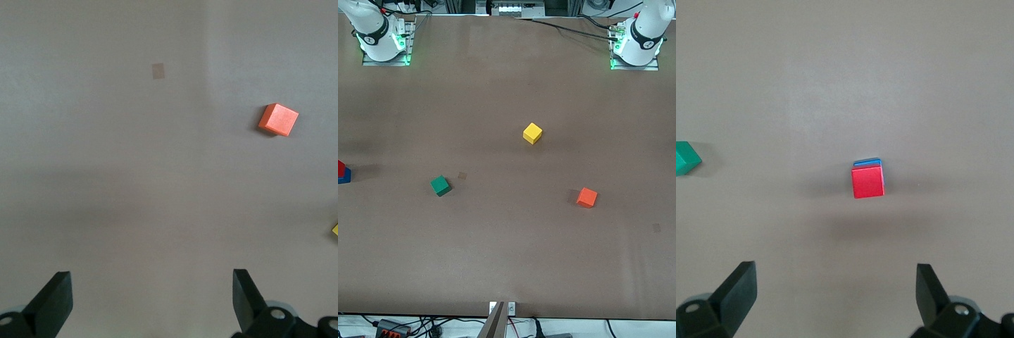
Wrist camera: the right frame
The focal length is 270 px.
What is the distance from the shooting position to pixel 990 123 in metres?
0.51

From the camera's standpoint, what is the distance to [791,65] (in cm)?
51.6

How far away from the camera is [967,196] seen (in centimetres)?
53.0

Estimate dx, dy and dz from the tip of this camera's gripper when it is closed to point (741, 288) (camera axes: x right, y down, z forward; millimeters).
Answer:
(-46, -3, -32)

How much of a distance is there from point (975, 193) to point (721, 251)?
20.85 inches

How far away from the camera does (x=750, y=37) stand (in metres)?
0.51

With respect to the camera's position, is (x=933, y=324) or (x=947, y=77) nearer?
(x=933, y=324)

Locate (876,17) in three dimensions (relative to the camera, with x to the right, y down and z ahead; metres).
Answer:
(0.059, -0.278, 0.497)

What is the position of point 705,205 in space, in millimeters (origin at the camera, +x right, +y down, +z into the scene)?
(-282, 73, 560)

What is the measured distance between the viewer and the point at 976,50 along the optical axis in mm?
495

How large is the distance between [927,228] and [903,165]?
0.456 feet

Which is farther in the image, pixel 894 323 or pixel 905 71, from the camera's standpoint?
pixel 894 323

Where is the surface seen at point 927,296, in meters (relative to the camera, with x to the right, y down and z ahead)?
(0.038, 0.058, 0.122)

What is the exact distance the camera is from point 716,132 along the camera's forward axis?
0.54m

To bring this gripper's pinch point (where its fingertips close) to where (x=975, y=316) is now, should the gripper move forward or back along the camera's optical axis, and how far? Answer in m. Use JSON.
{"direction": "back", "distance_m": 0.065}

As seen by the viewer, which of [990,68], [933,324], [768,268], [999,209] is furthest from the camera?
[768,268]

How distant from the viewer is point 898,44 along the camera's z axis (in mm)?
500

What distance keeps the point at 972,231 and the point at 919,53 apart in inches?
14.38

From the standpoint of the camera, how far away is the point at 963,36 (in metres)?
0.49

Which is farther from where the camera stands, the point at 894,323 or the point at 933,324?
the point at 894,323

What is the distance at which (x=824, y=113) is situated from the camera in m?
0.52

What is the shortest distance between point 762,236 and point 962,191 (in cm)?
41.3

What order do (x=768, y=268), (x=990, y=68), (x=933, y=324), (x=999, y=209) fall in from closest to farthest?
(x=933, y=324), (x=990, y=68), (x=999, y=209), (x=768, y=268)

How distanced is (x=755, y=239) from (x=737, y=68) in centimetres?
33.8

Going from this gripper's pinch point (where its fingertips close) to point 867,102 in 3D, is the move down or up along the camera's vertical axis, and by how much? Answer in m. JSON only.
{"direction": "up", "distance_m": 0.187}

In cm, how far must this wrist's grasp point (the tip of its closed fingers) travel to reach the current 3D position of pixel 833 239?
40.1

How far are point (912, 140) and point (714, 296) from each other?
458mm
